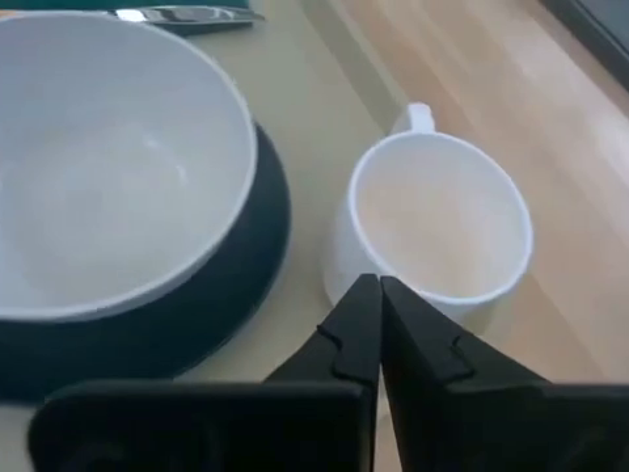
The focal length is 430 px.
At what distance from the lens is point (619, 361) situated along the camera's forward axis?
10.76 inches

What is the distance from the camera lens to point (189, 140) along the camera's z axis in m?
0.262

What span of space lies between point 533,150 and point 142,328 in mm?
324

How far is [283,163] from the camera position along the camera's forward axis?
296 mm

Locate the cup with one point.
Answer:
(443, 223)

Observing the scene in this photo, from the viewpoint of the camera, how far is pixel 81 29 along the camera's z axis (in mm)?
228

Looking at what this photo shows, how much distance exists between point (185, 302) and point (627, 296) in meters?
0.306

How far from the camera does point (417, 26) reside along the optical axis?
0.394 meters

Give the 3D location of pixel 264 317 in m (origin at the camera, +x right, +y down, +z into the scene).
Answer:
(-0.028, 0.047, 0.245)

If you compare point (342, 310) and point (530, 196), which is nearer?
point (342, 310)

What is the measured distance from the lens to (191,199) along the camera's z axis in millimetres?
261

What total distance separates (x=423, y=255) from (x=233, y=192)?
128mm

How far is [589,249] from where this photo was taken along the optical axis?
31.1 centimetres

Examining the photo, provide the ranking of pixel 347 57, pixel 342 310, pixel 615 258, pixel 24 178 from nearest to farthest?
pixel 342 310 → pixel 24 178 → pixel 615 258 → pixel 347 57

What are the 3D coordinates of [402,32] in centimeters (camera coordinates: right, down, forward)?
(8.2, -18.8, 38.7)

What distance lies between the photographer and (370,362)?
0.214ft

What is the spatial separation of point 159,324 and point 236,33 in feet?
0.800

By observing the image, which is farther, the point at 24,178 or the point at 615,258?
the point at 615,258
